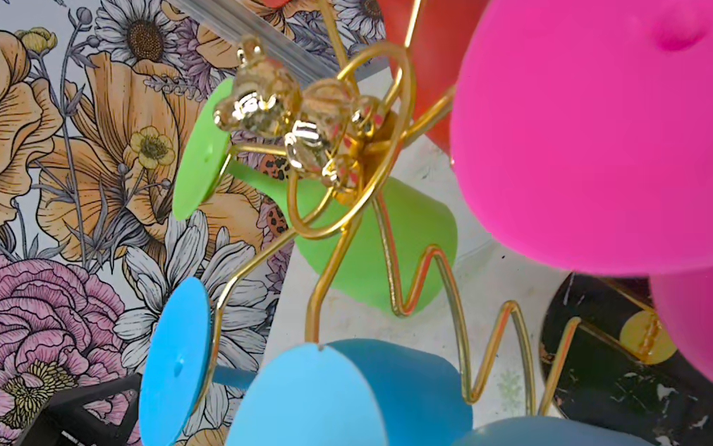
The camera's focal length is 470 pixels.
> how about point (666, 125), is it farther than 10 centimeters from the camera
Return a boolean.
False
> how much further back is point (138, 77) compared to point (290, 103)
57 centimeters
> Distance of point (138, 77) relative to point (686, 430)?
75 centimeters
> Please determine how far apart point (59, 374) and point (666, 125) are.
75 centimeters
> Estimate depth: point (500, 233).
9 centimeters
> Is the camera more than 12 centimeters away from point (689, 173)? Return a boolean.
False
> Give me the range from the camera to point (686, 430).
29 centimeters
